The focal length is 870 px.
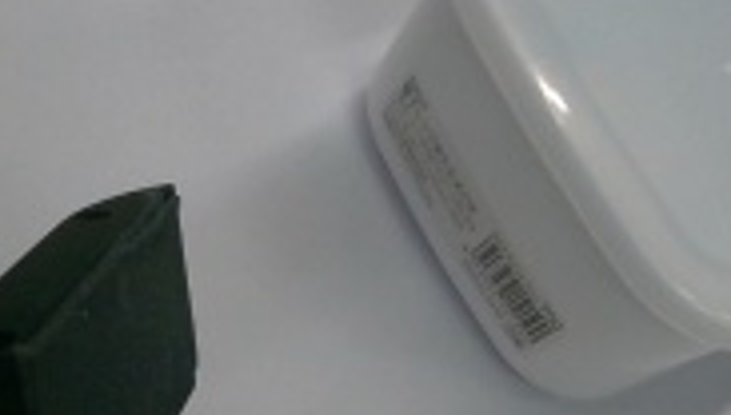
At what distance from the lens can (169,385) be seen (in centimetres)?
10.2

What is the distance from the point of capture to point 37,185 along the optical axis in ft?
0.616

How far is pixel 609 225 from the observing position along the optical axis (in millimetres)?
163

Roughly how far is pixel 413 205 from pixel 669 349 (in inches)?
2.85

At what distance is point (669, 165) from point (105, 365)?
12.6 centimetres

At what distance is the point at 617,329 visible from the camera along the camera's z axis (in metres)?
0.175

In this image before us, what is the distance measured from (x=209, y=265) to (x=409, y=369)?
0.171 ft

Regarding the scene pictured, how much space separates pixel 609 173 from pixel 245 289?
0.084m

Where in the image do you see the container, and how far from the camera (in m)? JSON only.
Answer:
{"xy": [661, 89], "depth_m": 0.183}

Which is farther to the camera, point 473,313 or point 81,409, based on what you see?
point 473,313

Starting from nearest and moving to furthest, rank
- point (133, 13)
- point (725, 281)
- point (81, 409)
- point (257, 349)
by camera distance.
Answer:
point (81, 409), point (725, 281), point (257, 349), point (133, 13)

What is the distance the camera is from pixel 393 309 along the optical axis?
0.687 feet

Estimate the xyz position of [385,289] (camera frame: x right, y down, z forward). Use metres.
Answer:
(0.005, 0.020, 0.212)

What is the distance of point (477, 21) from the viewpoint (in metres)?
0.175

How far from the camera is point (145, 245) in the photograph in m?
0.096

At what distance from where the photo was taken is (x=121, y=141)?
20.1 cm

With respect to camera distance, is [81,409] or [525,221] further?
[525,221]

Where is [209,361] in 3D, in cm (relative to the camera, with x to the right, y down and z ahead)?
(-3.3, 3.3, 18.4)
